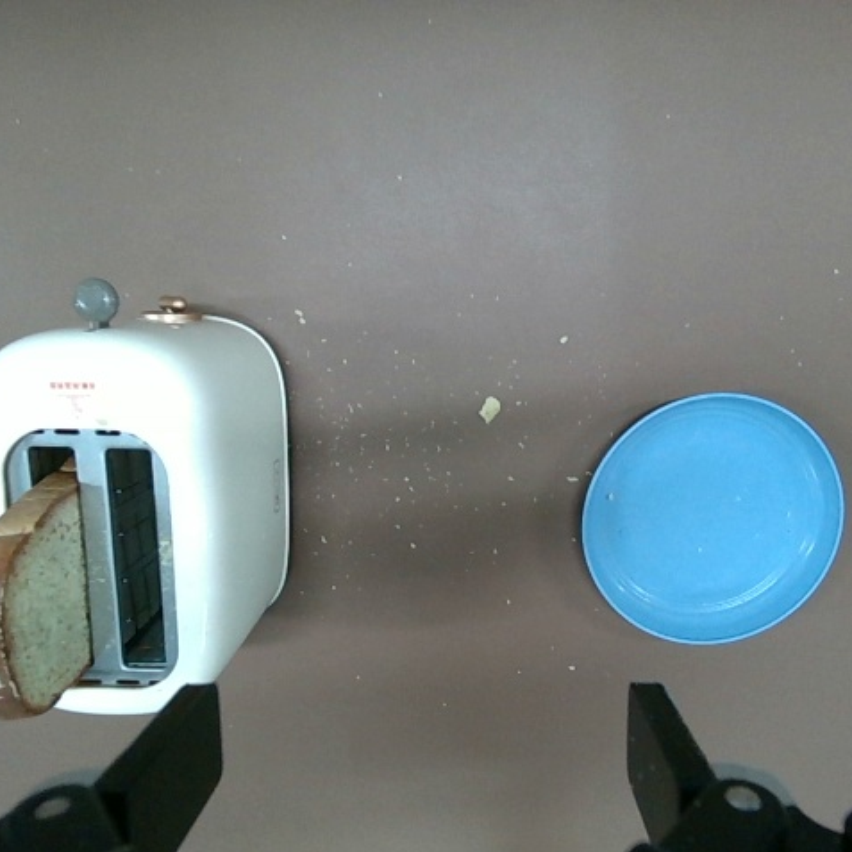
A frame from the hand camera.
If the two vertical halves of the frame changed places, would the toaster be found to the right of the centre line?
Yes
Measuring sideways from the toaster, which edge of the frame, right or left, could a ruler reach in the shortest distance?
Left
